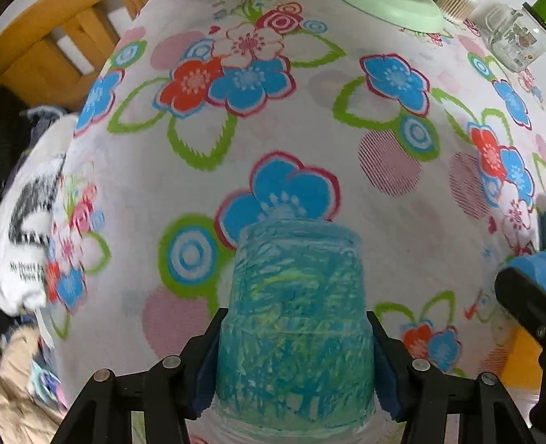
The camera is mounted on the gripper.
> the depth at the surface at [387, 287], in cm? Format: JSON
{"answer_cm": 15.9}
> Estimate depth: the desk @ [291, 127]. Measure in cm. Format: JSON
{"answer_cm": 18.2}
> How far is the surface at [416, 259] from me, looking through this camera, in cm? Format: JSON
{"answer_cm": 16.2}
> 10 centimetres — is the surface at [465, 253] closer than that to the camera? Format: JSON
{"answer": false}
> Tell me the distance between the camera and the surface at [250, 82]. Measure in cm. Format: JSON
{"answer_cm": 19.1}
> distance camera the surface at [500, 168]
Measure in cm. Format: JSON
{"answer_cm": 17.8}
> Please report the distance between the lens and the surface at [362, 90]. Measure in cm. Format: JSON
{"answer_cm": 18.9}
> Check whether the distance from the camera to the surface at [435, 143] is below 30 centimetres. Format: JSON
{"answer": true}
